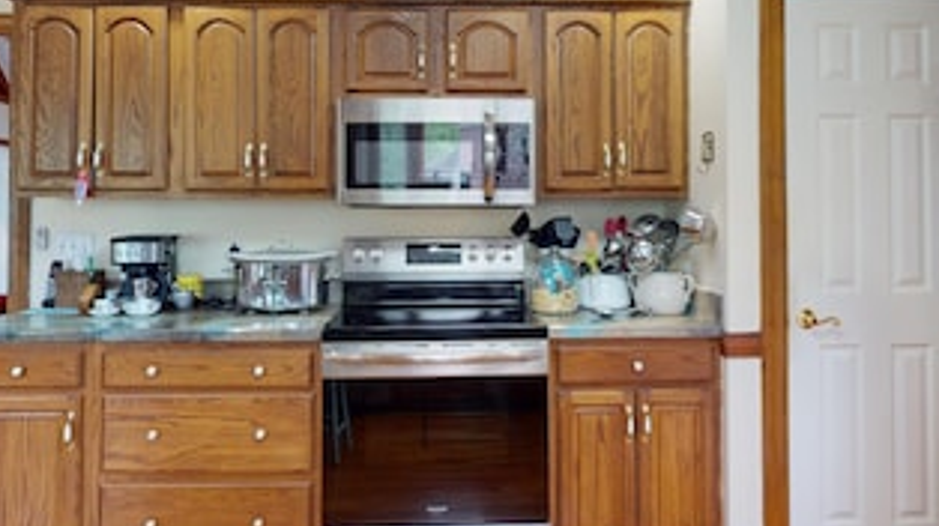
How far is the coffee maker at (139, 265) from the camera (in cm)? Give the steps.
Endpoints: (165, 234), (165, 305)
True size ≈ 28.0 cm
Size in the image = 305 − 234 = 71 px
Focal length ≈ 800 px
Depth = focal length × true size ÷ size in the image = 800 × 28.0 ÷ 71 = 315.5 cm
